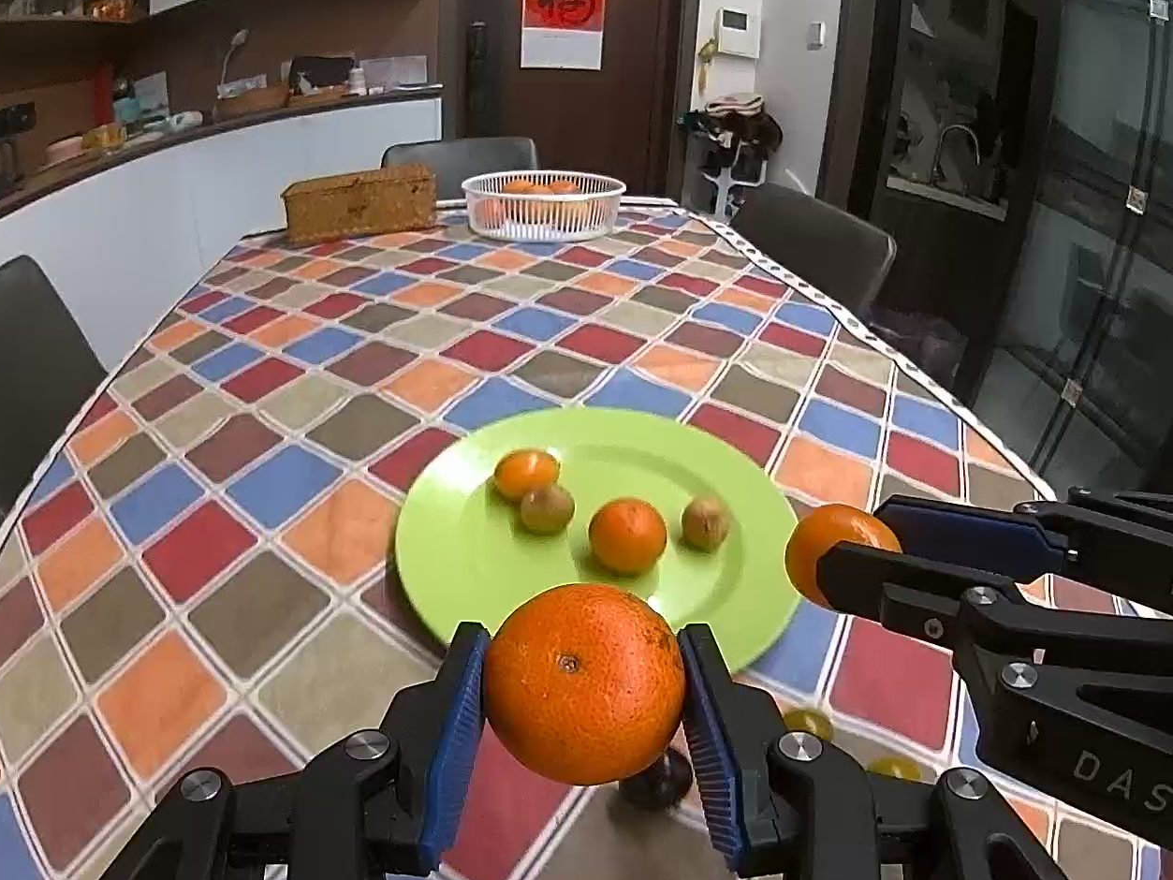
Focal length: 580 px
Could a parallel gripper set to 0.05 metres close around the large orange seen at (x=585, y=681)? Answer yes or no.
yes
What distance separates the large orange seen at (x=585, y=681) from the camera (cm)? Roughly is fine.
10 centimetres
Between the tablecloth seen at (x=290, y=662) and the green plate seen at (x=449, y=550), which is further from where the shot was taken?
the green plate
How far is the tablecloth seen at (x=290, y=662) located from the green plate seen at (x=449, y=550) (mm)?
102 millimetres
